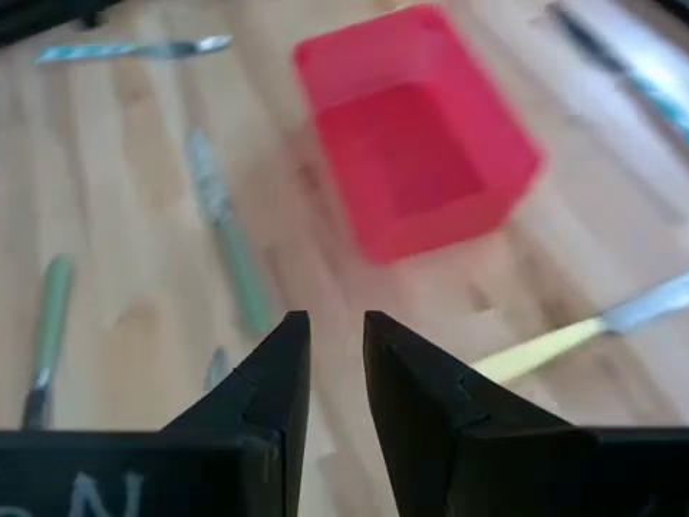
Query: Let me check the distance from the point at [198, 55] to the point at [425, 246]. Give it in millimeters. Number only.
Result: 324
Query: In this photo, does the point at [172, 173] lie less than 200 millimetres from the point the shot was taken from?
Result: no
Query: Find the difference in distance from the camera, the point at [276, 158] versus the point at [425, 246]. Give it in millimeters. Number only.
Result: 64
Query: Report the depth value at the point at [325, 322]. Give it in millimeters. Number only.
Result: 324
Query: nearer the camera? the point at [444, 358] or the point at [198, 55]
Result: point at [444, 358]
